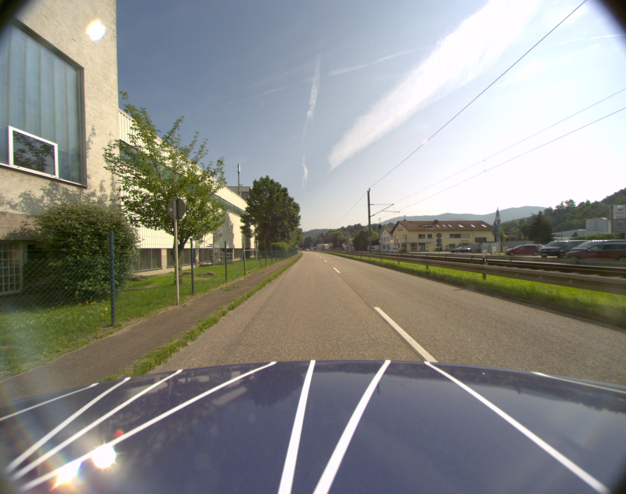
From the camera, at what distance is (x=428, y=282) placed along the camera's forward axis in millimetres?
9946

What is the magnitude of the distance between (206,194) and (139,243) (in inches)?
108

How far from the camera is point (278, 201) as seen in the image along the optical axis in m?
29.0

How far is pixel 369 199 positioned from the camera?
31379 millimetres

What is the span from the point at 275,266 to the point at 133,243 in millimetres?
13892

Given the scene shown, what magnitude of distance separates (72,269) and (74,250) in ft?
1.59

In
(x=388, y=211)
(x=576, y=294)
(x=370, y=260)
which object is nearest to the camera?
(x=576, y=294)

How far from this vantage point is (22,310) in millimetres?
5701

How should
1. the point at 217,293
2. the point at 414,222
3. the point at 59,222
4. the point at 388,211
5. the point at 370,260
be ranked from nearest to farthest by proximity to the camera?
1. the point at 59,222
2. the point at 217,293
3. the point at 370,260
4. the point at 388,211
5. the point at 414,222

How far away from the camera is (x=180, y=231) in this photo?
8.67 metres

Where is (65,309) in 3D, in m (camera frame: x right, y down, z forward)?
(-6.51, 1.64, 5.84)

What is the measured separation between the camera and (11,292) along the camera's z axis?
18.5 feet

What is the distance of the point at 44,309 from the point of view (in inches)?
242

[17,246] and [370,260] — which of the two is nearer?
[17,246]

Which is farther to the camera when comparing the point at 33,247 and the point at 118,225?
the point at 118,225

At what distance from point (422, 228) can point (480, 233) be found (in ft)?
60.6

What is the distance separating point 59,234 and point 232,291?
4.79 meters

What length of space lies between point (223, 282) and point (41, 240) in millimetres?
5637

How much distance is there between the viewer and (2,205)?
5.44 metres

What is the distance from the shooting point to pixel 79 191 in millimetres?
7134

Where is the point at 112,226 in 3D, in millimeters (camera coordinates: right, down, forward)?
(-5494, -565, 6110)

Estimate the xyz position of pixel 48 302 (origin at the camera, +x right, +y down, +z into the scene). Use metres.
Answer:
(-7.44, 1.55, 6.23)

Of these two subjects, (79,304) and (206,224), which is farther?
(206,224)
